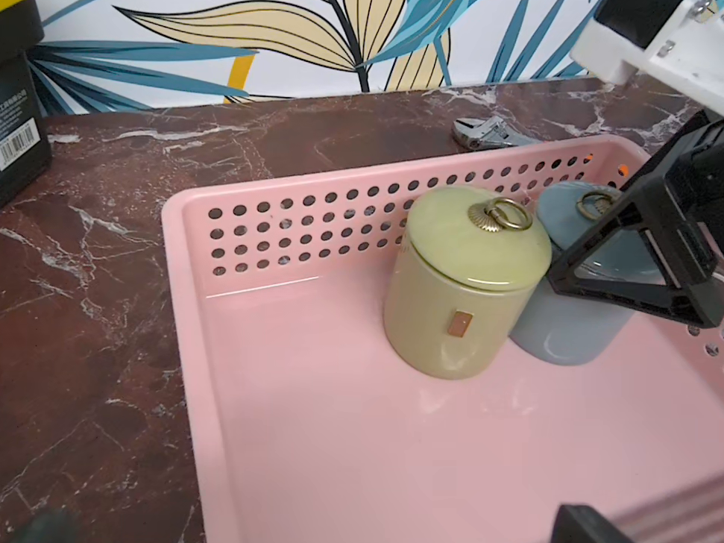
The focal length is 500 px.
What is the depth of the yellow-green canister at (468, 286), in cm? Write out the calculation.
Physical size: about 7.2 cm
Edge pixels: (402, 247), (518, 315)
Size in pixels = sqrt((518 - 402)^2 + (315 - 247)^2) = 134 px
Depth = focal length * physical size / size in pixels = 500 * 7.2 / 134 = 26.9 cm
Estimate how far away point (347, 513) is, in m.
0.258
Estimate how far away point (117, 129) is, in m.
0.467
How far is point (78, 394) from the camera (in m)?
0.291
